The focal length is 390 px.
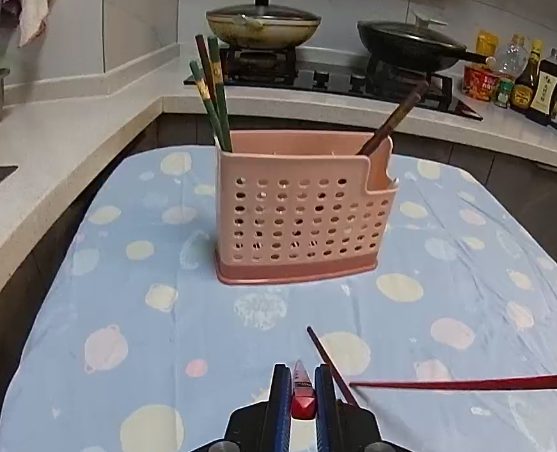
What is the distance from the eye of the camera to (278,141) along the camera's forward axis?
397 mm

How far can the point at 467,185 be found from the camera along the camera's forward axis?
69.1 cm

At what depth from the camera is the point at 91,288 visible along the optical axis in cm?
38.1

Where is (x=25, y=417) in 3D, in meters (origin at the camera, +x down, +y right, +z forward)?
(0.150, -0.215, 0.249)

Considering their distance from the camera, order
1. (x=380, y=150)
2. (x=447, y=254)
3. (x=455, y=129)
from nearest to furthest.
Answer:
(x=380, y=150) < (x=447, y=254) < (x=455, y=129)

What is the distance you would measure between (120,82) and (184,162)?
421mm

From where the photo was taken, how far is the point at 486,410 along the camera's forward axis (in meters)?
0.289

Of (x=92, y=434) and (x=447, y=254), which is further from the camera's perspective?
(x=447, y=254)

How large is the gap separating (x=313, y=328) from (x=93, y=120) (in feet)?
1.900

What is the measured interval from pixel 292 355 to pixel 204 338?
3.22 inches

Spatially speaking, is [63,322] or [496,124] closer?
[63,322]

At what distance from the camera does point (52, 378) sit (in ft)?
0.937

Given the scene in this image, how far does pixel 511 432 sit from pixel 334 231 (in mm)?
265

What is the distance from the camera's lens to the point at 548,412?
28.1cm

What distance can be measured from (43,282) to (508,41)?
1588 mm

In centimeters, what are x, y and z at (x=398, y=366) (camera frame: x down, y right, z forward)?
(12.7, 10.9, 33.1)

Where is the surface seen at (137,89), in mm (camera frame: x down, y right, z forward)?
(-334, -339, 869)

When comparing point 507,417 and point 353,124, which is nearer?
point 507,417

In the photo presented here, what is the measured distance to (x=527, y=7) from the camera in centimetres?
110.5

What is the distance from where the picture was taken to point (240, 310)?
37.7 cm

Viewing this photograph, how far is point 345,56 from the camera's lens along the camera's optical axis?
4.247 ft

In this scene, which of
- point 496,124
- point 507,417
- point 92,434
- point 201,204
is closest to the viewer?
point 92,434

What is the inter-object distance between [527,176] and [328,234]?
0.776 meters
